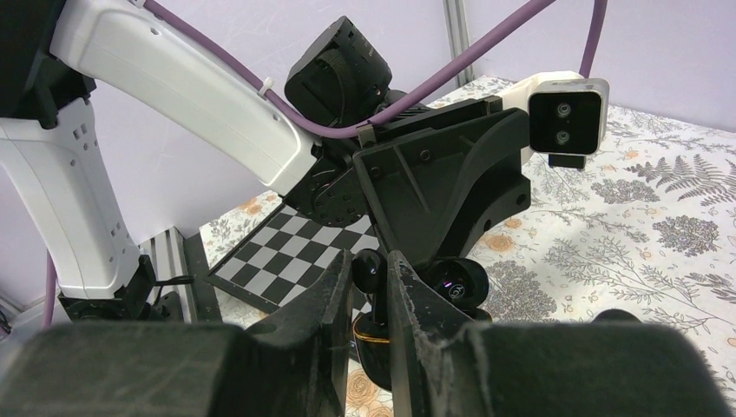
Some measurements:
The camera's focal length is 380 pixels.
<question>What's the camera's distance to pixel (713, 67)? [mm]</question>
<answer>It's roughly 491mm from the lens.</answer>
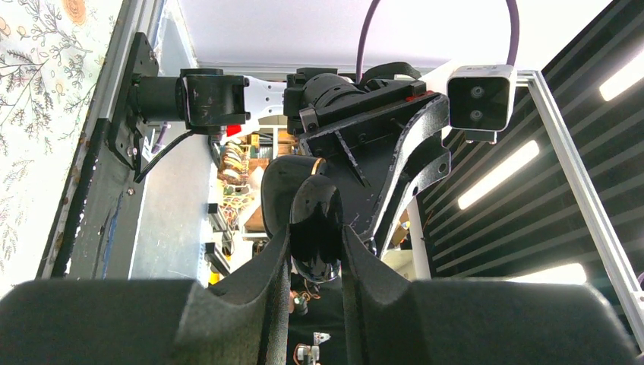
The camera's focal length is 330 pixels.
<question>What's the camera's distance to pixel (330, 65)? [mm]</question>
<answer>It's roughly 846mm from the lens.</answer>
